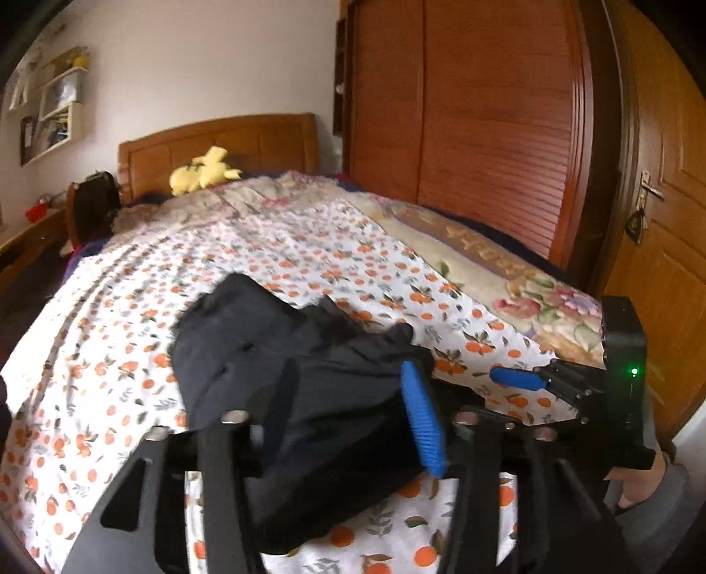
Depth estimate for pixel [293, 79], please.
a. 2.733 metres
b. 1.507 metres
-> b
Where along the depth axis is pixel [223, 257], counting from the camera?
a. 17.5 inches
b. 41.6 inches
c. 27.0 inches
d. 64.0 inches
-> c
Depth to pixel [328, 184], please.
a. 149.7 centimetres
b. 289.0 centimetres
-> a
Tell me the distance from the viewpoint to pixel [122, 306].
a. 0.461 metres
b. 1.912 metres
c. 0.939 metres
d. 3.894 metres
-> a
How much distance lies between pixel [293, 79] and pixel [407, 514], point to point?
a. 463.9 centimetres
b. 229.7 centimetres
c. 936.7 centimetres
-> b
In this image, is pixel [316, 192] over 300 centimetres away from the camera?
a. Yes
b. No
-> b
